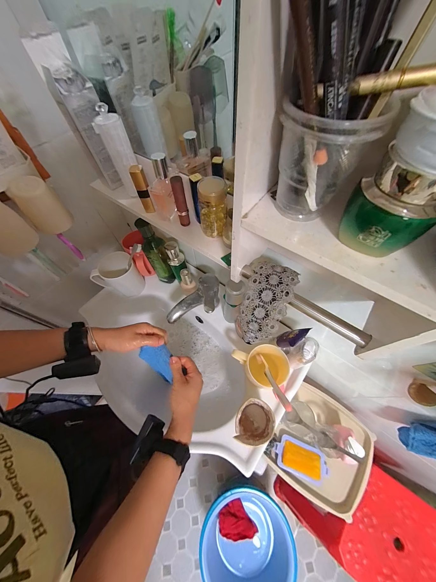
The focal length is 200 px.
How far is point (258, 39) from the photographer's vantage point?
10.0 centimetres

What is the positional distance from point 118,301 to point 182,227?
14.42 inches

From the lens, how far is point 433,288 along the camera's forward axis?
150mm

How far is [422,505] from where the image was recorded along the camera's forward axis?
591 mm

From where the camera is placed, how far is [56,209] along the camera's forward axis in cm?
40.1

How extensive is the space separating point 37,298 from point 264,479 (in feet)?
4.125

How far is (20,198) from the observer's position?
1.197ft

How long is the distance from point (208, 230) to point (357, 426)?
28.61 inches

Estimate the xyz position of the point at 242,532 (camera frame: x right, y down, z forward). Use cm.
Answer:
(9.6, 94.0, 76.2)

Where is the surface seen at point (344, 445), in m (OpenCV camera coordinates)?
(0.335, 0.410, 0.521)

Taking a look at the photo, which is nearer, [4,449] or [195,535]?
[4,449]

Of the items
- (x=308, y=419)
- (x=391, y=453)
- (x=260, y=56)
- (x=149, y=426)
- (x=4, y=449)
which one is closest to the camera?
(x=260, y=56)

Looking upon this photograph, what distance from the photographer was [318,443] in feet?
1.865

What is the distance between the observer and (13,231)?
1.196ft

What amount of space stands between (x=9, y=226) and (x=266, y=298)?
1.547ft

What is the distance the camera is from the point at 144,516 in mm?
260

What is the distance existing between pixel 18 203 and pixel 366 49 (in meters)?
0.533

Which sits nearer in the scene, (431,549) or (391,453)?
(431,549)

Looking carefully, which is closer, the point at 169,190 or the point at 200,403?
the point at 169,190

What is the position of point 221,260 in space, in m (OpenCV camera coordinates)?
(0.006, -0.051, 0.325)

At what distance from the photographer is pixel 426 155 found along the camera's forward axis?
0.343ft

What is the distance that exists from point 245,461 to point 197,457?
826 mm

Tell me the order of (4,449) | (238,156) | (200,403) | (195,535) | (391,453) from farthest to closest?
(195,535) → (391,453) → (200,403) → (4,449) → (238,156)
